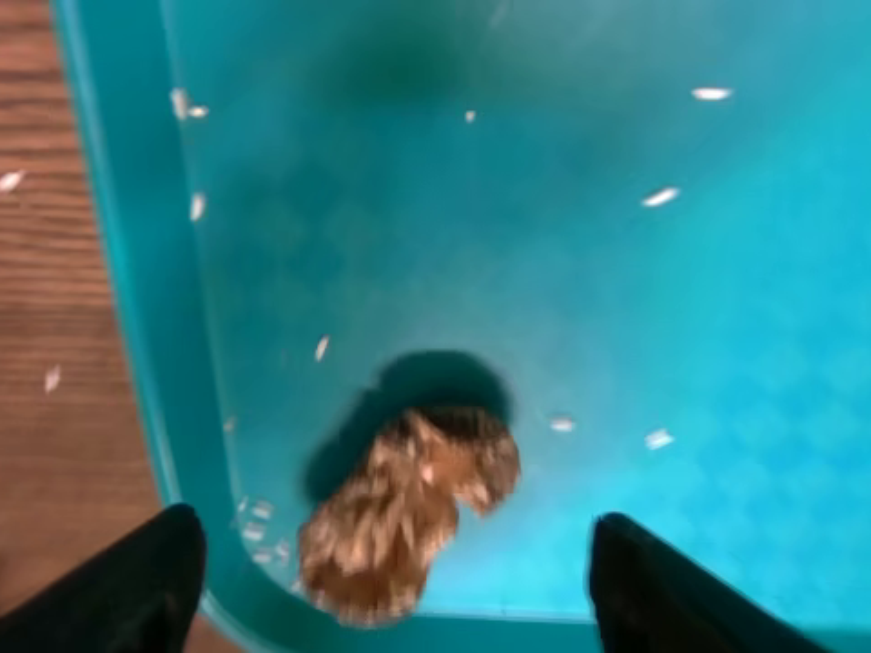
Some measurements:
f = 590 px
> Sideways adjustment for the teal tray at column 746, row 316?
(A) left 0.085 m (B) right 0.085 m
B
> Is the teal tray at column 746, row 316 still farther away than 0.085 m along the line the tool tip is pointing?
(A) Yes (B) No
B
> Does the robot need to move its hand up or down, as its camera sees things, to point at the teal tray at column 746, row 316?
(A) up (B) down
A
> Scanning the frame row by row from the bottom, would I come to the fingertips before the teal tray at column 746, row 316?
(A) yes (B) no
A
